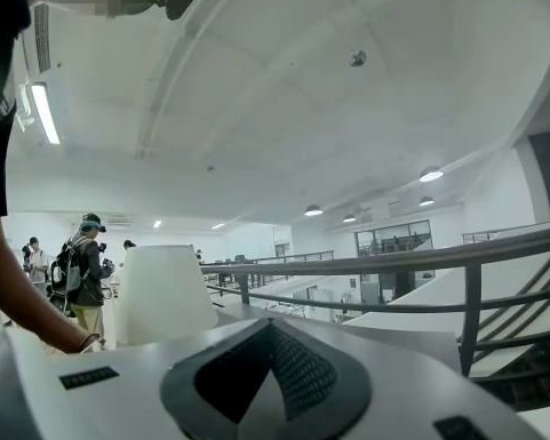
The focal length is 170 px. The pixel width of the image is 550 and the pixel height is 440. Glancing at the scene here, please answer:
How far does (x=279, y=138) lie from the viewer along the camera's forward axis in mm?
3630

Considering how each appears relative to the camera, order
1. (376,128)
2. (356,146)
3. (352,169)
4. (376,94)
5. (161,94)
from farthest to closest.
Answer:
(352,169) > (356,146) > (376,128) > (376,94) > (161,94)

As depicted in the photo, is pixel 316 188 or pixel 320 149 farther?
pixel 316 188

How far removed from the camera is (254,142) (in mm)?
3660

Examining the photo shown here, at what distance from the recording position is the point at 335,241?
6266 millimetres

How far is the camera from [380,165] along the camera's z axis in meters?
4.42

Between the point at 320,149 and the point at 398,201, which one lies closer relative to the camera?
the point at 320,149

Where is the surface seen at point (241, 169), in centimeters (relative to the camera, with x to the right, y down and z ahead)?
(-87.7, -135.0, 451.2)

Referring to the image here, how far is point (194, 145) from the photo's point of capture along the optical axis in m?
3.40

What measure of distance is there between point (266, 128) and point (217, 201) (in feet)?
8.09

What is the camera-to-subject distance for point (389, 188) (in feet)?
17.74

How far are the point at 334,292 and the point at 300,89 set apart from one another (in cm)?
661.5

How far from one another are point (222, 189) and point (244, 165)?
89.4 centimetres

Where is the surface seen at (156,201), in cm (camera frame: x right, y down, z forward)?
(-307.5, -52.5, 396.8)

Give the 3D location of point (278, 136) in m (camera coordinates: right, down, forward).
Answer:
(0.076, -1.795, 3.560)

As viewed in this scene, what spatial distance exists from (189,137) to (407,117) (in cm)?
442.4

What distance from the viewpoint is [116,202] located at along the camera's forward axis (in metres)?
3.47

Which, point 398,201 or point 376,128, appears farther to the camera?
point 398,201

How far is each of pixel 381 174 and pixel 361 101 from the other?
2828mm

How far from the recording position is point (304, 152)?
412.3 centimetres

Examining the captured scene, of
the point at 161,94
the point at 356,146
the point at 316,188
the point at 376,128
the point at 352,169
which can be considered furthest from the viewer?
the point at 316,188

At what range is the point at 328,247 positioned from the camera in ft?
20.33

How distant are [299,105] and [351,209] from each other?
15.396ft
